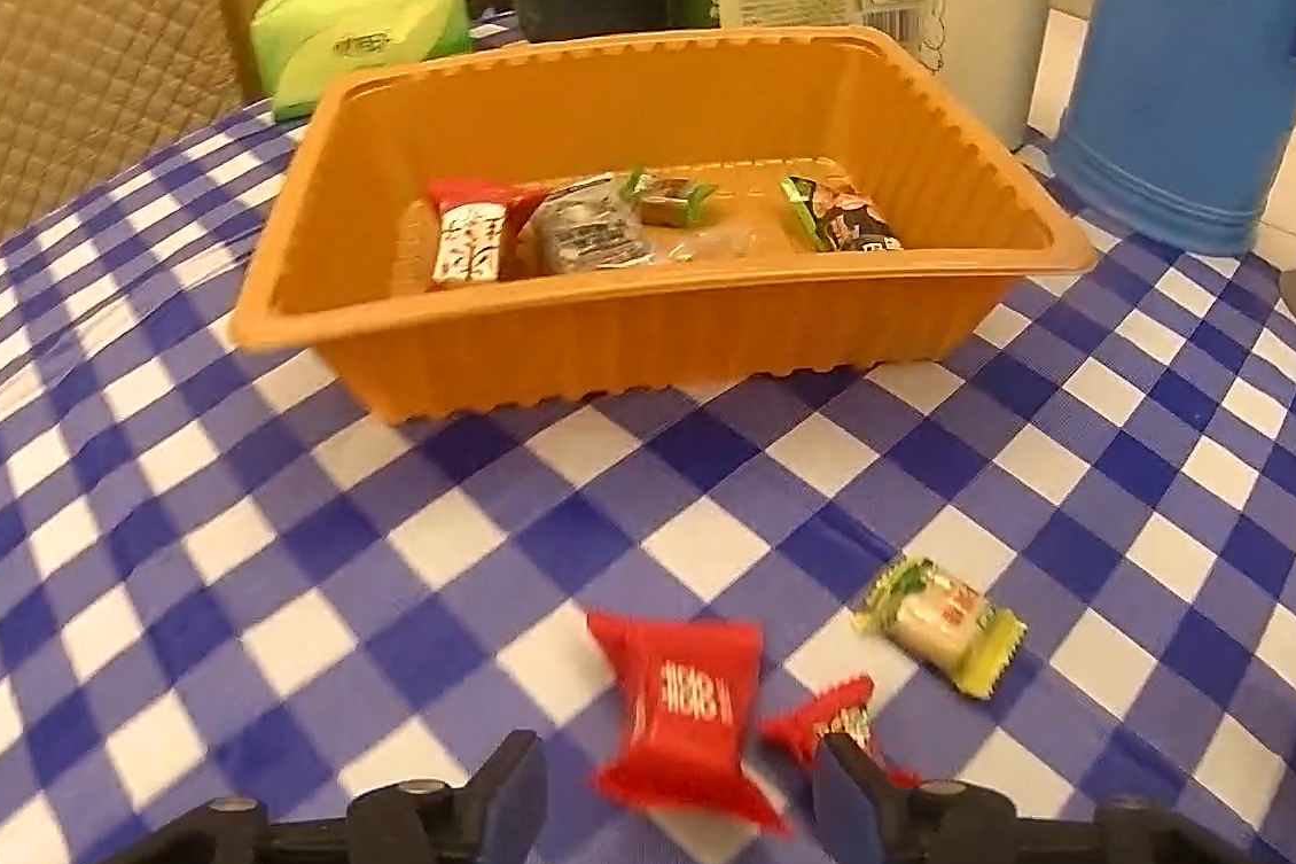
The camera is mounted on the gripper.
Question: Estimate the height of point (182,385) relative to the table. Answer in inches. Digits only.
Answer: 0.0

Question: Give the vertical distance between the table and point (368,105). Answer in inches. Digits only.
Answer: 2.0

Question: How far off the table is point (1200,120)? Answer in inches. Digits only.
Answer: 2.8

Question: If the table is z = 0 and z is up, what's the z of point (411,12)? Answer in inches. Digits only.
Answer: 2.2

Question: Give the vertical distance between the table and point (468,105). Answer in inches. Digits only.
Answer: 1.7

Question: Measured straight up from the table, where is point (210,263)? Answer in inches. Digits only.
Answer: 0.0

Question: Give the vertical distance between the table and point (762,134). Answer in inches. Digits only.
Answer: 0.6

